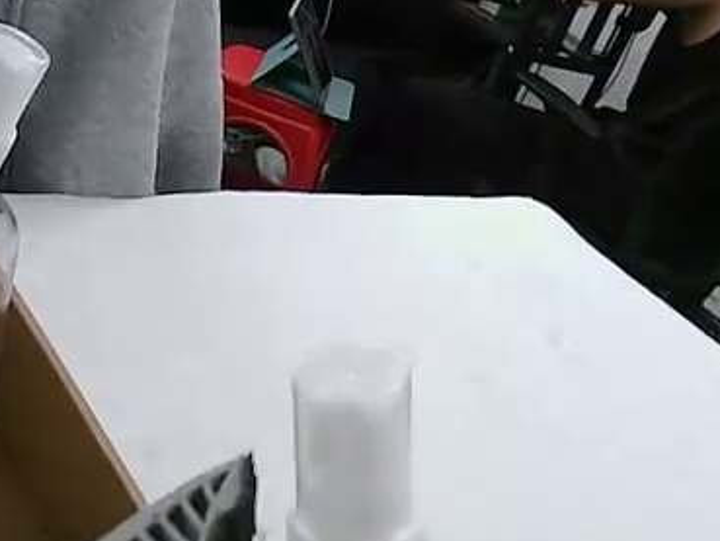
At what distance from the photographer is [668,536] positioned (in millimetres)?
401

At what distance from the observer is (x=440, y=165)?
179.0cm

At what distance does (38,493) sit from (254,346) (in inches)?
5.61

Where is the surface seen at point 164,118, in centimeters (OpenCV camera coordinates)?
(-11.6, -9.0, 52.2)

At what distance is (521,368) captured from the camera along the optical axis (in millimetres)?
494

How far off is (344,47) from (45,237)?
150.1cm

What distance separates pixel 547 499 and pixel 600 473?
1.78 inches

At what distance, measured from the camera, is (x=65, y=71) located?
1.510ft

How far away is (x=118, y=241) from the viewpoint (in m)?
0.47

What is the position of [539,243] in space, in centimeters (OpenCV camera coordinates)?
(13.5, -2.0, 67.0)

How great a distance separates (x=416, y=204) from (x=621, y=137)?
3.606 ft

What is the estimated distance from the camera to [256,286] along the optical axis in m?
0.47

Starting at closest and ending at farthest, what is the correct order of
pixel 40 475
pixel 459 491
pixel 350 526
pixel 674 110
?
1. pixel 350 526
2. pixel 40 475
3. pixel 459 491
4. pixel 674 110

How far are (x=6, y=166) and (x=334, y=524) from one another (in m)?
0.42

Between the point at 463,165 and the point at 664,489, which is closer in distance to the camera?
the point at 664,489

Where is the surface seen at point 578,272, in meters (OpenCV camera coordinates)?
(0.158, 0.002, 0.646)

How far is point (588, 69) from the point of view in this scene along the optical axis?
1952mm

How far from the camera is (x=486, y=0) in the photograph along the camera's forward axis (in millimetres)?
1944

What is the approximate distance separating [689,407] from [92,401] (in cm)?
34.5

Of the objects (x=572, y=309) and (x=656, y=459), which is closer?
(x=656, y=459)

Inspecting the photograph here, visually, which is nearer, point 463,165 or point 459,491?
point 459,491

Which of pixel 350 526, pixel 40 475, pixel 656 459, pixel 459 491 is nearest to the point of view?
pixel 350 526

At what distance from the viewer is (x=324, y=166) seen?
174.1 centimetres
